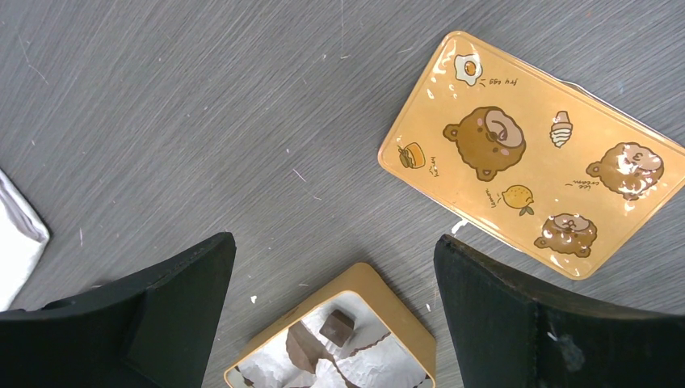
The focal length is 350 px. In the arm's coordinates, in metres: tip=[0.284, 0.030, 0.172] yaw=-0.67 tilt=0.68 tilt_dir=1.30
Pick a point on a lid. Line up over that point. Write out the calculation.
Lid: at (524, 153)
Where the gripper would land: (391, 173)
Gap right in the picture ≈ 0.099 m
Gap up in the picture ≈ 0.022 m
Picture right, in the arm's axes = (cos(yaw), sin(yaw)) = (cos(-0.67), sin(-0.67)) = (0.784, -0.621)
Picture up, in the arm's axes = (-sin(yaw), cos(yaw)) = (0.621, 0.784)
Move = gap right × picture right + gap up × picture up = 0.099 × (0.784, -0.621) + 0.022 × (0.621, 0.784) = (0.091, -0.044) m
Target = tip + move = (0.284, 0.030) + (0.091, -0.044) = (0.375, -0.014) m
Distance to move = √(0.091² + (-0.044)²) = 0.101 m
Already lined up (within 0.02 m)? 0.101 ≥ 0.02, so no
